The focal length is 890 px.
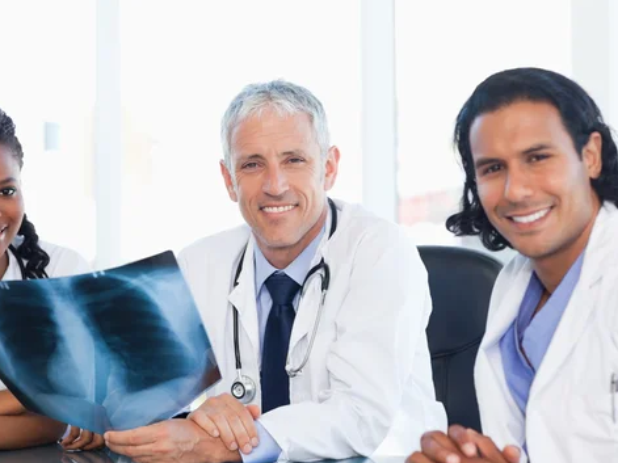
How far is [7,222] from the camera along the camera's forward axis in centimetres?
196

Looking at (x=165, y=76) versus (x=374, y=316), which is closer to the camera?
(x=374, y=316)

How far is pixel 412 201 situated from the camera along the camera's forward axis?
3.60 metres

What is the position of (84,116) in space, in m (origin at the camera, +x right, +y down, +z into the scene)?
(-1.04, -0.53, 4.06)

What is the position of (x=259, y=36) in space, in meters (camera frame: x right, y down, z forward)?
(-0.22, -0.85, 3.85)

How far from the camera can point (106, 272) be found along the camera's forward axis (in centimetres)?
136

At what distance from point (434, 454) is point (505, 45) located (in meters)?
2.40

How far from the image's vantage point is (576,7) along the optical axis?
119 inches

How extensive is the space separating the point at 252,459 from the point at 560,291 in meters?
0.58

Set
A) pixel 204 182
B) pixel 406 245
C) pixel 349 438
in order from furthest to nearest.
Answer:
1. pixel 204 182
2. pixel 406 245
3. pixel 349 438

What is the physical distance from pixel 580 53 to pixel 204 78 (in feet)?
5.49

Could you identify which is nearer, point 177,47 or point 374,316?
point 374,316

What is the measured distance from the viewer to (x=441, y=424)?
6.12 ft

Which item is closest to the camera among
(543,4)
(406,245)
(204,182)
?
(406,245)

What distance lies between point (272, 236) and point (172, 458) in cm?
56

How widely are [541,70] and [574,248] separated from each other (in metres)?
0.28

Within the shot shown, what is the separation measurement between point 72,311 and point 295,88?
2.43ft

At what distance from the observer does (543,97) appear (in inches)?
53.1

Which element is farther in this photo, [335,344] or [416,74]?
[416,74]

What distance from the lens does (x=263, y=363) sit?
184 cm

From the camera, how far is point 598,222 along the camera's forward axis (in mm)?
1367

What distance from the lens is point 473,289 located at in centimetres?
197

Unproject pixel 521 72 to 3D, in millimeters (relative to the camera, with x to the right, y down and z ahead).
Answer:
(331, -247, 1389)
